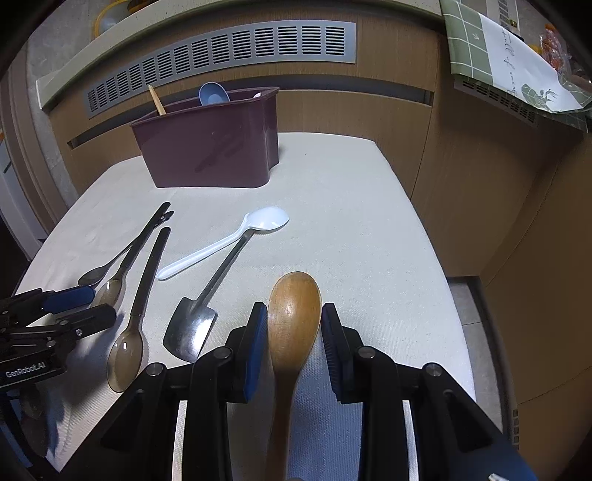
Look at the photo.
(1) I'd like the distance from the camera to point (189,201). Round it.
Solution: about 24 cm
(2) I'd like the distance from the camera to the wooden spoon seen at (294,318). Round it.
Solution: about 11 cm
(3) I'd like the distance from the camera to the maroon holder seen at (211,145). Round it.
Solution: about 22 cm
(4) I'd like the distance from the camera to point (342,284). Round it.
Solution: about 16 cm
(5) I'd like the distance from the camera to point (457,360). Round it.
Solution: about 11 cm
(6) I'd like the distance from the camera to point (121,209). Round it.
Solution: about 25 cm
